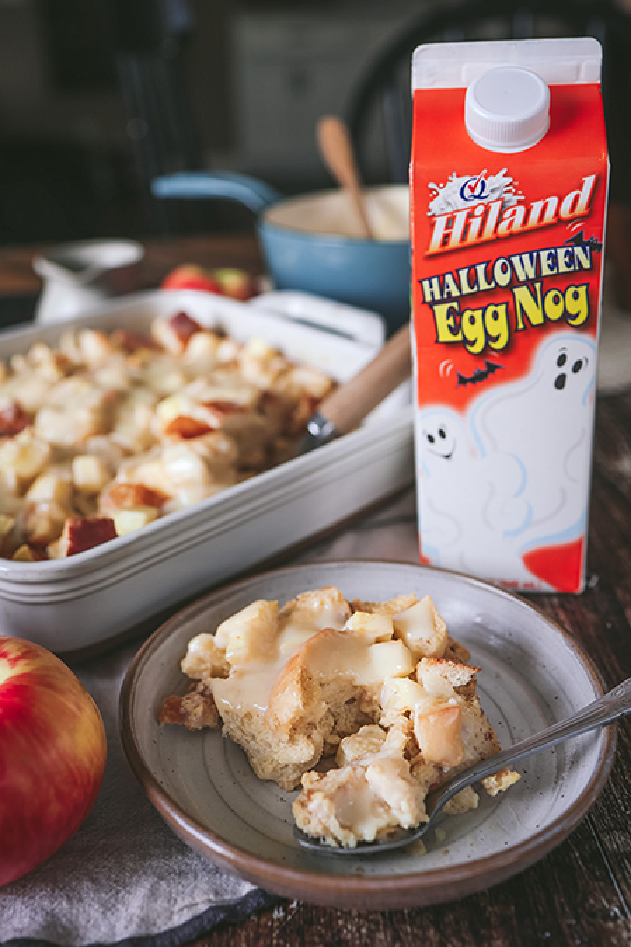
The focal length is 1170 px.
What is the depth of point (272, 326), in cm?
75.2
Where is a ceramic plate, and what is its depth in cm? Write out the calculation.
Position in the image: (470, 839)
Opposite edges: (129, 759), (613, 734)
Span in pixels = √((613 − 129)² + (759 − 734)²) = 485 px
True span ≈ 18.8 cm
Depth = focal length × true span / span in pixels = 1170 × 18.8 / 485 = 45.4 cm
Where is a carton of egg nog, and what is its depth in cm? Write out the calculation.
Position in the image: (508, 305)
Opposite edges: (508, 44), (508, 587)
Span in pixels = 587 − 44 = 543 px
True span ≈ 23.3 cm
Depth = focal length × true span / span in pixels = 1170 × 23.3 / 543 = 50.2 cm
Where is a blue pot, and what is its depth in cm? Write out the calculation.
Position in the image: (320, 239)
Opposite edges: (160, 177), (410, 278)
Span in pixels = √((410 − 160)² + (278 − 177)²) = 270 px
True span ≈ 17.5 cm
Depth = focal length × true span / span in pixels = 1170 × 17.5 / 270 = 75.8 cm
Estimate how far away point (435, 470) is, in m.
0.542
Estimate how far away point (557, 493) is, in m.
0.535
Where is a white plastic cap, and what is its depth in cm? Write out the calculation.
Position in the image: (506, 108)
Opposite edges: (469, 133), (546, 84)
Span in pixels = √((546 − 469)² + (133 − 84)²) = 91 px
True span ≈ 3.7 cm
Depth = focal length × true span / span in pixels = 1170 × 3.7 / 91 = 47.6 cm
